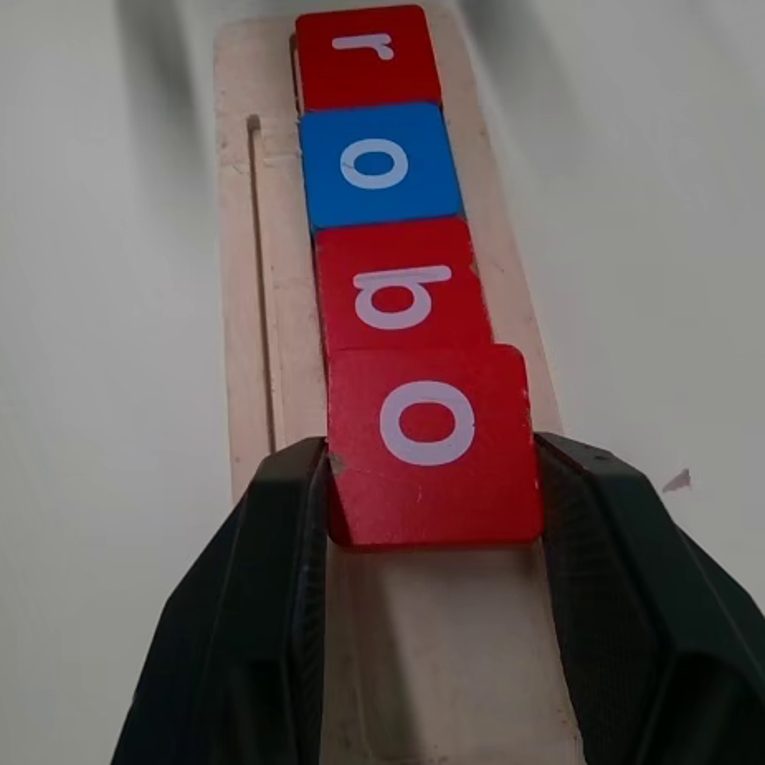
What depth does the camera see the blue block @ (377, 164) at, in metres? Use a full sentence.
The distance between the lens and the blue block @ (377, 164) is 0.136 m.

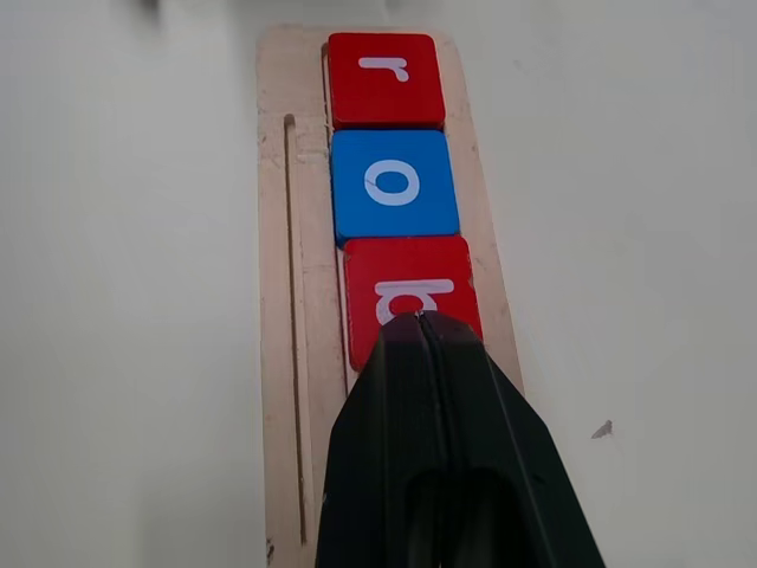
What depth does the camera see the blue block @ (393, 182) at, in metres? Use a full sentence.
The distance between the lens and the blue block @ (393, 182) is 0.119 m.

